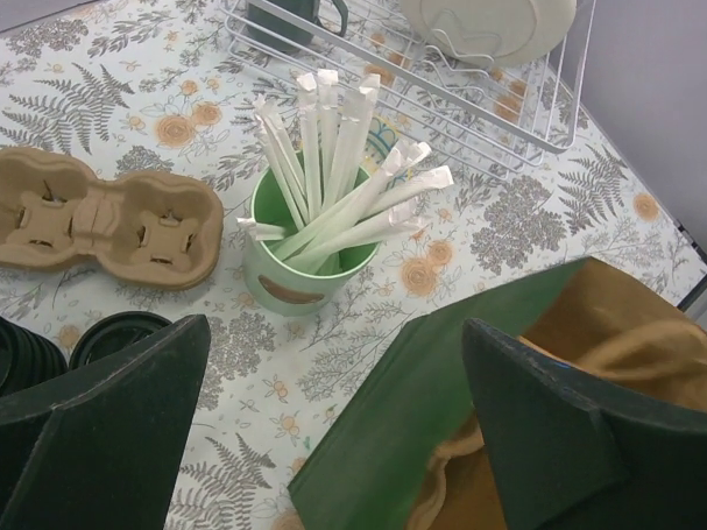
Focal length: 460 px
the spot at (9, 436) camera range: 5.9 centimeters
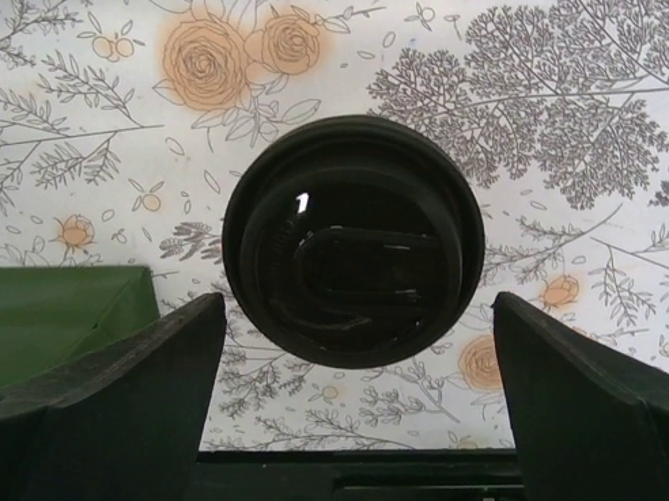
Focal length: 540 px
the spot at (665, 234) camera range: 26.2 centimeters
